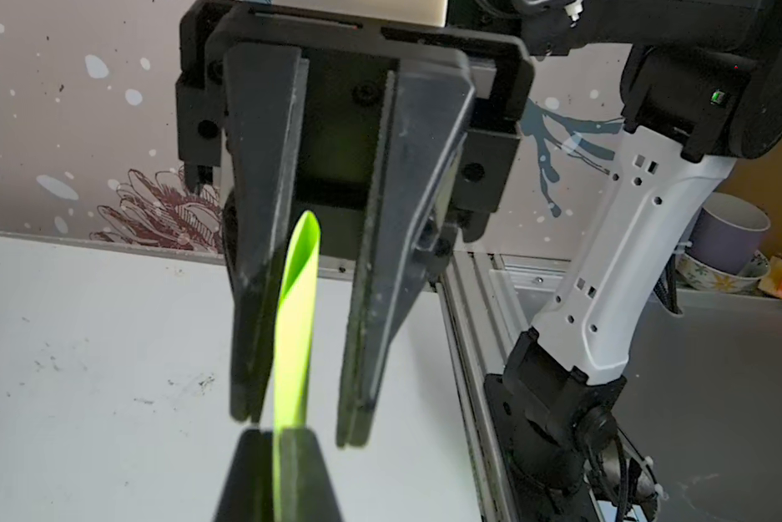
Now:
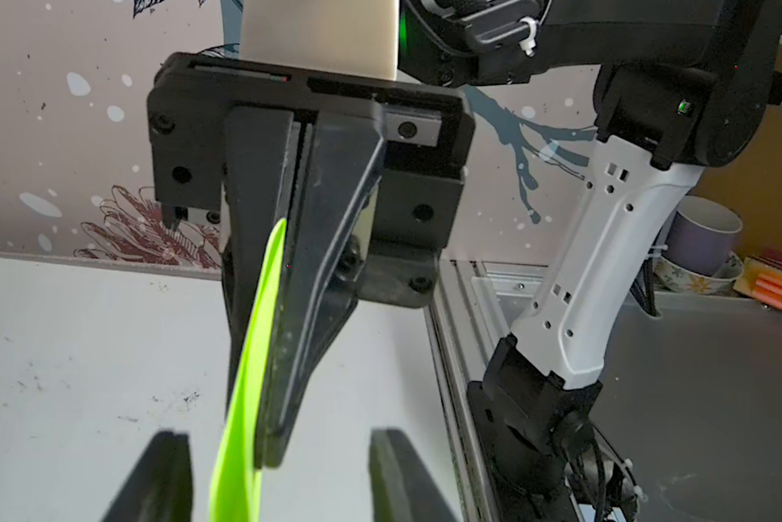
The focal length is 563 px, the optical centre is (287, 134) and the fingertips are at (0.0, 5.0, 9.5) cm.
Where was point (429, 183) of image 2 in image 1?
[482, 138]
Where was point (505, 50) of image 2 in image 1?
[551, 14]
